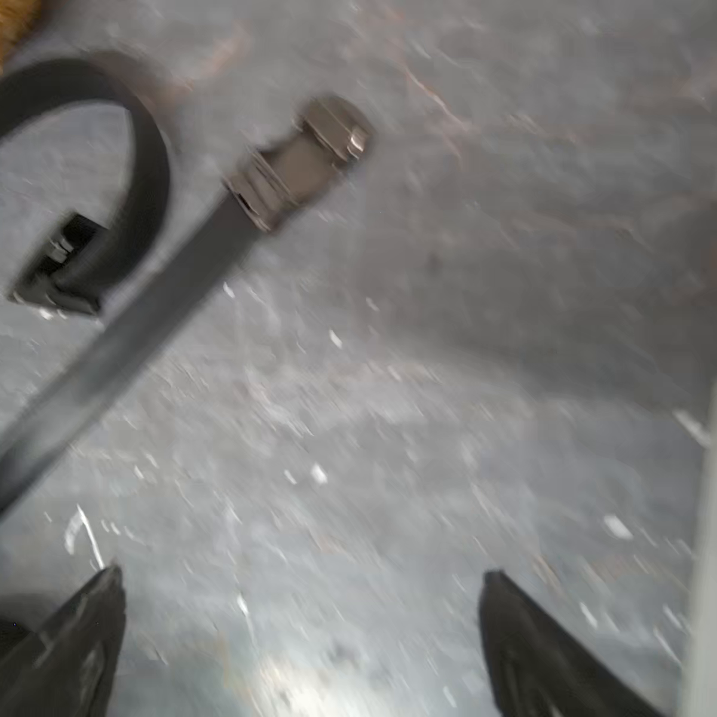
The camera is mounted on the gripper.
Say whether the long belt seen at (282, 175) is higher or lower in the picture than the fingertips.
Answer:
Higher
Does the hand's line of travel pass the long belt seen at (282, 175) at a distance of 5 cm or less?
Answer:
No
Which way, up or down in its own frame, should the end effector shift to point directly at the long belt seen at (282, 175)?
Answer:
Up
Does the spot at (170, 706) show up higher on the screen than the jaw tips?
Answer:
No
